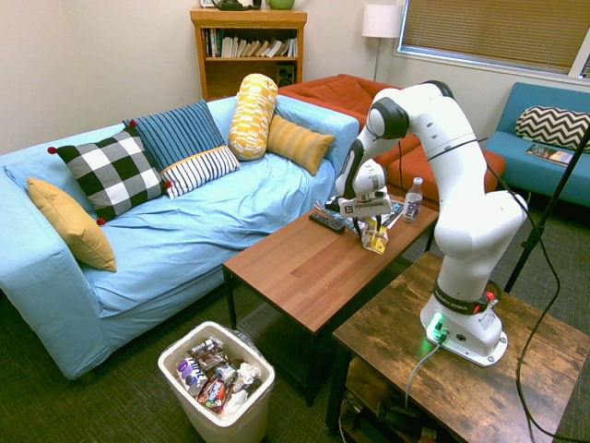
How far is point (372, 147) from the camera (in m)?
1.08
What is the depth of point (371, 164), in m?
1.26
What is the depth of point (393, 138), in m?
1.04
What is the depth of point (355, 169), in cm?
114.6
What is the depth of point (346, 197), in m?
1.25
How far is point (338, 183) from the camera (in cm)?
124.8
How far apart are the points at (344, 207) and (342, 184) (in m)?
0.21
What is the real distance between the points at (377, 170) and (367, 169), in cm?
3.4
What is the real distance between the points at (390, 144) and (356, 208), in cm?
38.9
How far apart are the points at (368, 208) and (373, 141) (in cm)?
38.3
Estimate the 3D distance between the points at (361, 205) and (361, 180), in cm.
19.8
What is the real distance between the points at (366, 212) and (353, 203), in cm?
6.2
